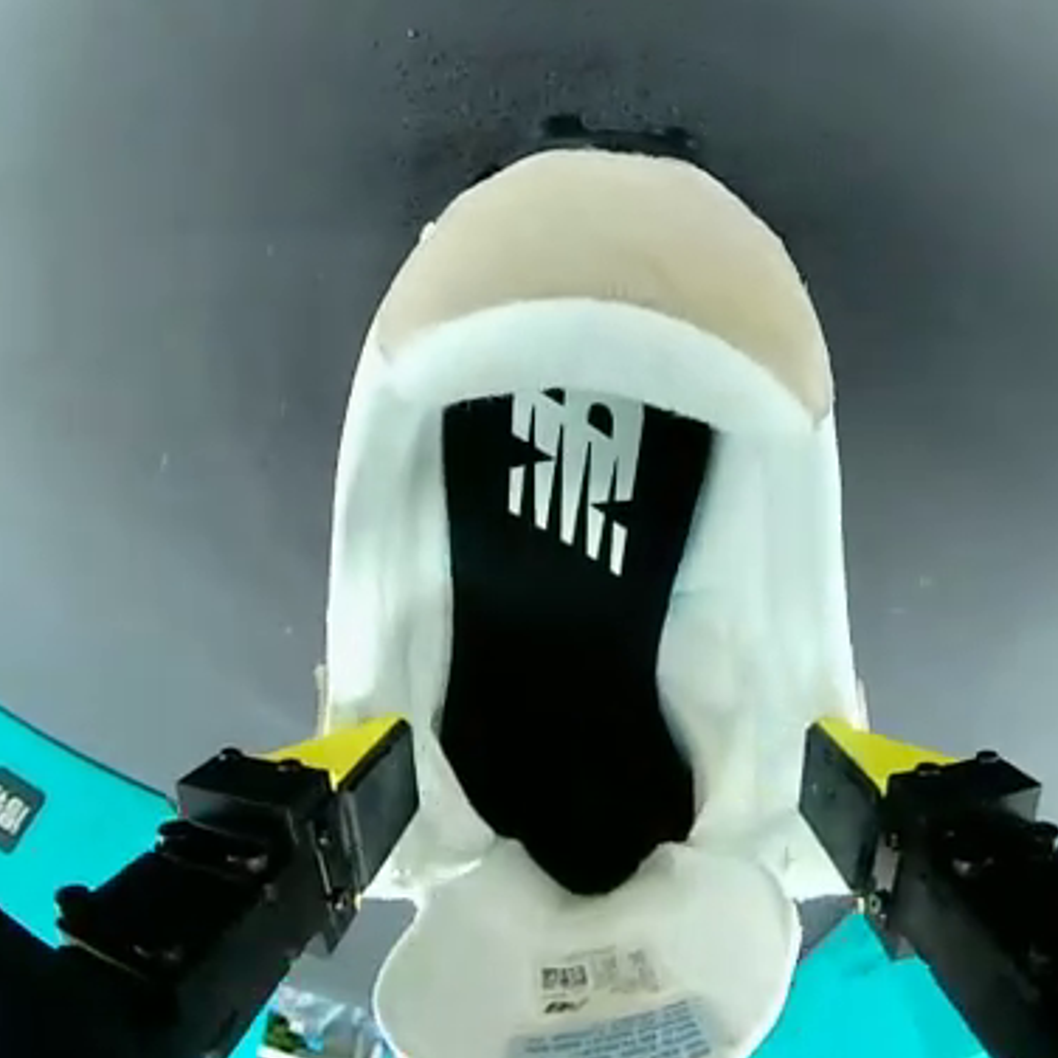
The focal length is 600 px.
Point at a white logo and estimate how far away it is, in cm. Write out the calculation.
Position in the image: (589, 431)
Edge pixels: (510, 473), (631, 486)
Span in the image = √((631 - 510)² + (486 - 473)²) = 122 px
True span ≈ 2.8 cm
Depth = focal length · true span / span in the image = 600 · 2.8 / 122 = 13.8 cm
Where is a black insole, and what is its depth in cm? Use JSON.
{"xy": [575, 488], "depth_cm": 13.6}
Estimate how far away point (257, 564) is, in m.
0.19
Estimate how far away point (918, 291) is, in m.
0.16
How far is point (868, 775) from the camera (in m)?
0.09
